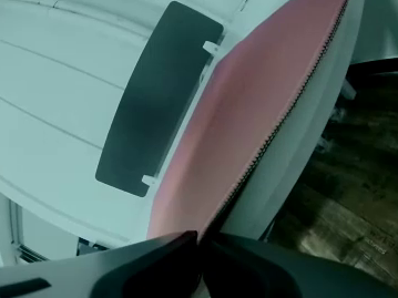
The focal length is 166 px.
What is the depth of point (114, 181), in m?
0.648
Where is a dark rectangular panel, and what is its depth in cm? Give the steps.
Pixel: (153, 98)
Edge pixels: (127, 86), (184, 113)
Apparent span = √((184 - 127)² + (113 - 86)²) = 63 px
Physical span ≈ 23.9 cm
Distance from the camera = focal length · physical span / apparent span = 166 · 23.9 / 63 = 63.0 cm
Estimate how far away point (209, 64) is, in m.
0.612
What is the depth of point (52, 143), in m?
0.611
